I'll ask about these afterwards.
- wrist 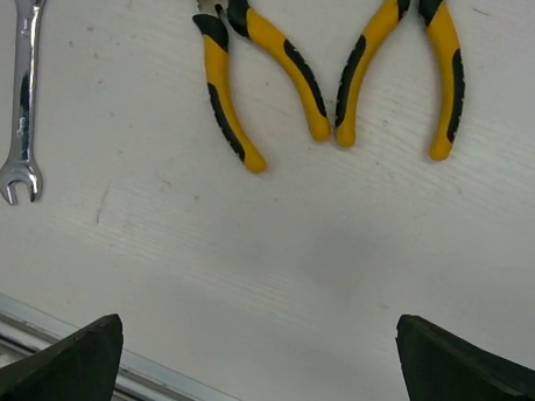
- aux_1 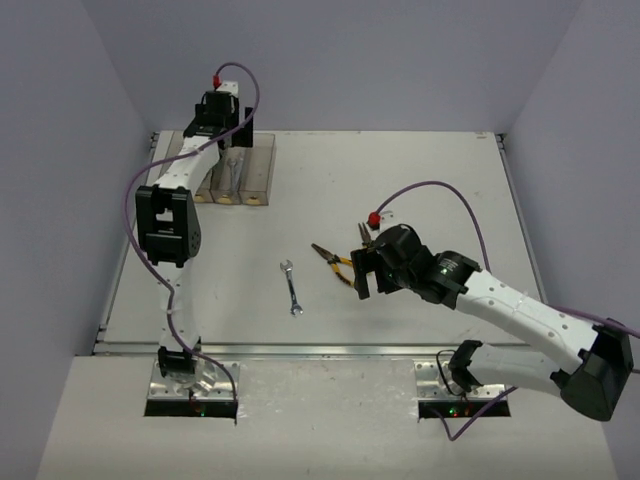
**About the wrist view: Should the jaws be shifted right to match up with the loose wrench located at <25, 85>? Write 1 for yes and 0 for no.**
0

